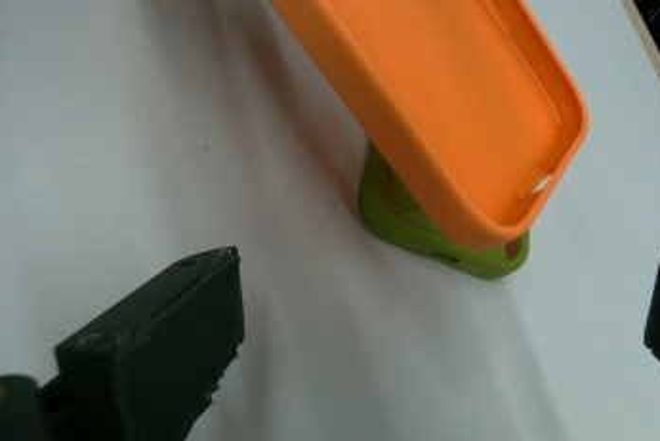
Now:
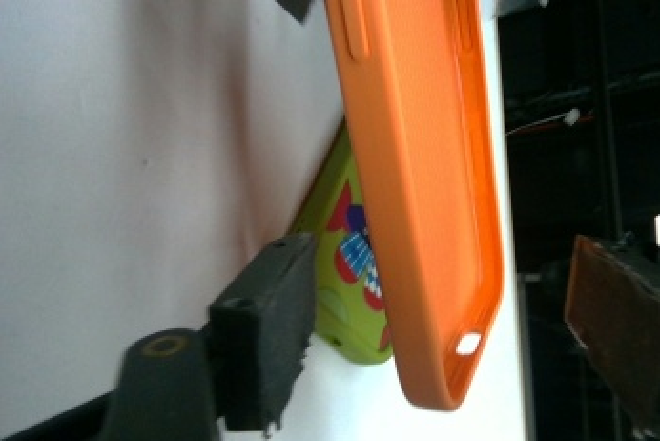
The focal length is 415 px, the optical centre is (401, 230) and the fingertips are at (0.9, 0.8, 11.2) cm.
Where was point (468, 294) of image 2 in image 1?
[543, 142]
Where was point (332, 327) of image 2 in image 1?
[438, 244]
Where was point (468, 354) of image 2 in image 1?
[539, 190]
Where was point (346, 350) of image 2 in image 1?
[465, 266]
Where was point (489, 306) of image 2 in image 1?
[570, 139]
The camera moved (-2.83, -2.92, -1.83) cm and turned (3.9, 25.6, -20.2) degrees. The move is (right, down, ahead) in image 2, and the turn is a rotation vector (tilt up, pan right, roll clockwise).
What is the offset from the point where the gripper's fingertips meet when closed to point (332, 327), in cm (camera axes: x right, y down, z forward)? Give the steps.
In image 1: (438, 244)
Lens distortion: small
Without the rotation = (438, 244) rotated by (-3.9, -25.6, 20.2) degrees = (236, 252)
Parallax in x = 236 - 332 = -96 px
Pixels from centre = 236 - 401 = -165 px
Depth = (focal length · move right - pixels from centre · move ahead) / parallax = (415 · (-2.83) - (-165) · (-1.83)) / (-96) = (-1174.45 - 301.95) / (-96) = -1476.4 / (-96) = 15.4 cm
Right of the camera = (x - centre x) · depth / focal length = (332 - 401) · 15.4 / 415 = -2.6 cm
Down from the camera = (y - centre y) · depth / focal length = (327 - 230) · 15.4 / 415 = 3.6 cm
Offset = (right, down, depth) - fingertips = (-2.6, 3.6, 15.4) - (0.9, 0.8, 11.2) = (-3.5, 2.8, 4.2) cm
Between the fingers? no
